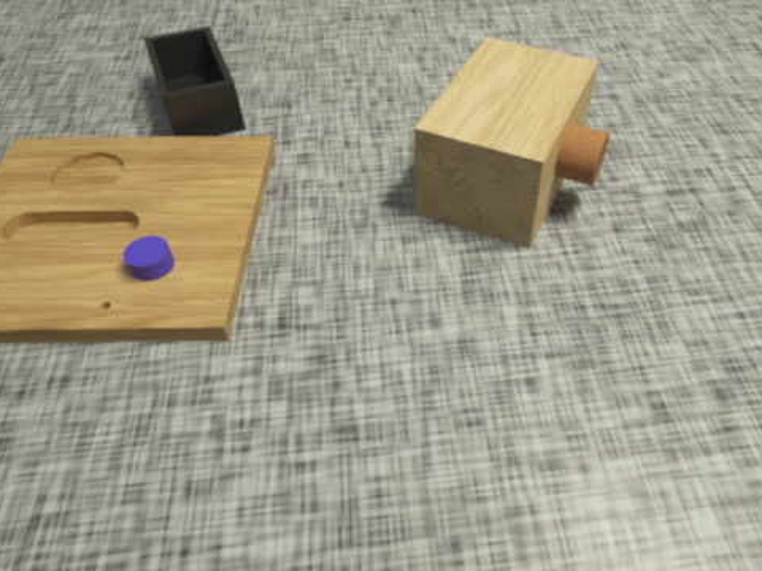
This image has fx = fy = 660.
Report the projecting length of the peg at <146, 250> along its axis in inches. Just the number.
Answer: 0.4
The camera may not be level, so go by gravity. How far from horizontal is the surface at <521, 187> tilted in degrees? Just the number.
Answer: 90
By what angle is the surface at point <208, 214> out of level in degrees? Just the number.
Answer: 0
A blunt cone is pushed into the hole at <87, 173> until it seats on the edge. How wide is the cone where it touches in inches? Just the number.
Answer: 1.7
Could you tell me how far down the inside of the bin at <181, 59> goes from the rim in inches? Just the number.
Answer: 1.3
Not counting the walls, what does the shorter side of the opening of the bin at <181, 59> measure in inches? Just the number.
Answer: 1.5
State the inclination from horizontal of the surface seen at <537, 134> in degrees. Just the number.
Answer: 0
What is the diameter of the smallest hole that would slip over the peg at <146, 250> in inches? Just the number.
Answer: 0.9
